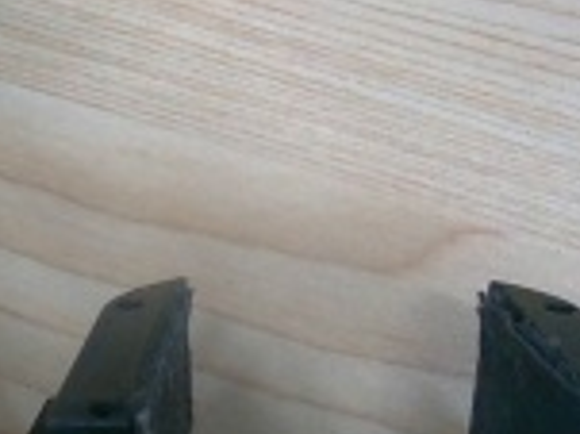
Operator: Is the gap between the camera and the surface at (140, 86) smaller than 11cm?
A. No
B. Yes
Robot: A. No
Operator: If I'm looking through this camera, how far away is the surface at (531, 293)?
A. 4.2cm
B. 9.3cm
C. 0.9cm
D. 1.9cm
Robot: B. 9.3cm
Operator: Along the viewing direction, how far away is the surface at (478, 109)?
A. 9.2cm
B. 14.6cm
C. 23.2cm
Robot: B. 14.6cm
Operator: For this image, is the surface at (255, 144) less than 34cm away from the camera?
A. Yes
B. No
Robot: A. Yes
